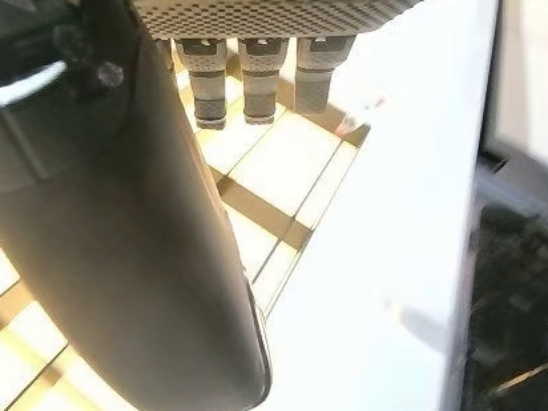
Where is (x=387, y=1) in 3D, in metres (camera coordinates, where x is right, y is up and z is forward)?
(0.020, 0.036, 0.073)

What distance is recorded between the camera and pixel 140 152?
0.190 ft

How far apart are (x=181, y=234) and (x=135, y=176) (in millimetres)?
13

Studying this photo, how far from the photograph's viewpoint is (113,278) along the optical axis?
6.3 cm

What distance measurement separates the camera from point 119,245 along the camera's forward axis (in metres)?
0.061

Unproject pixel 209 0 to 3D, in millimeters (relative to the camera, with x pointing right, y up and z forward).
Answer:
(-11, 36, 68)

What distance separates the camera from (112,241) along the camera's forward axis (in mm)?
60

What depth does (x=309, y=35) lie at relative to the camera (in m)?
0.094

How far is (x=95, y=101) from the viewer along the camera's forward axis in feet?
0.171

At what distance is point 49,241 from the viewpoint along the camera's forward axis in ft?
0.190

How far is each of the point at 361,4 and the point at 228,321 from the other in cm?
6.3

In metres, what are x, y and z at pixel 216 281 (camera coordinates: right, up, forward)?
(-0.011, -0.014, 0.073)

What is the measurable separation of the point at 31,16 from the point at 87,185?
2.3 centimetres

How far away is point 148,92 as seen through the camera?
0.058 meters

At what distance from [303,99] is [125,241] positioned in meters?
0.106

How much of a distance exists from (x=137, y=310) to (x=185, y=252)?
1.3 cm

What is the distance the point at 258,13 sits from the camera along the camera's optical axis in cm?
8.0

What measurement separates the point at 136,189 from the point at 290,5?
45mm
